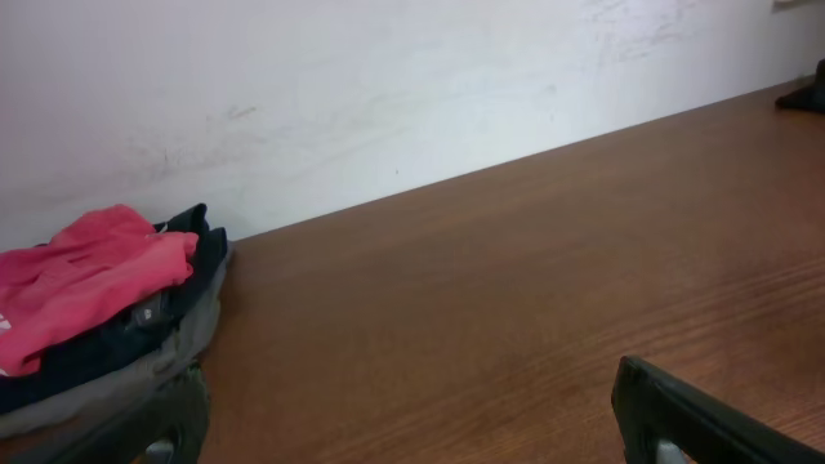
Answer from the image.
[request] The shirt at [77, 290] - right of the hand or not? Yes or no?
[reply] no
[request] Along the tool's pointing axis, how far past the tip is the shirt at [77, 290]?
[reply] roughly 0.231 metres
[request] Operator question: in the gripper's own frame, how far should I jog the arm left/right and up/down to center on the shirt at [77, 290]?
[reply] 0.293 metres left, 0.132 metres down
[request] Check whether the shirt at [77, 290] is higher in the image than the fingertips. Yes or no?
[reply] yes
